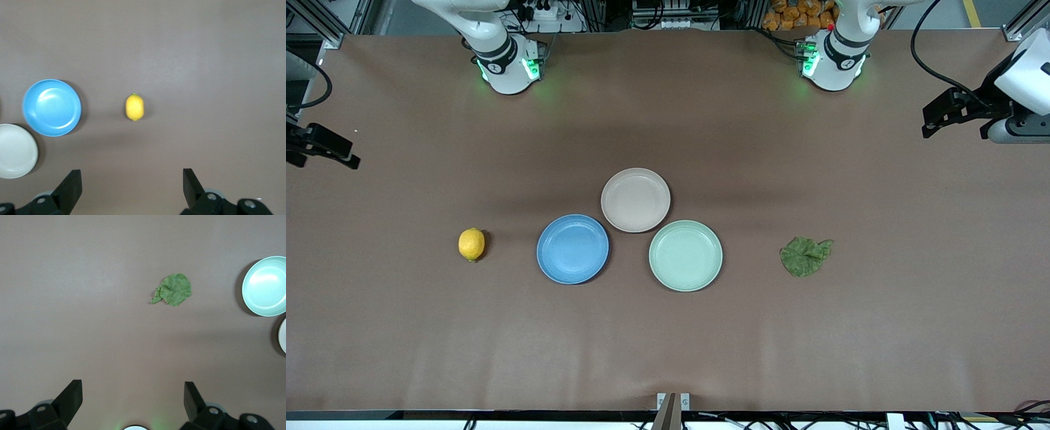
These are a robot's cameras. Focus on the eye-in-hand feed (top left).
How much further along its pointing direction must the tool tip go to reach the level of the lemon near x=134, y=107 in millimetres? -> 394 millimetres
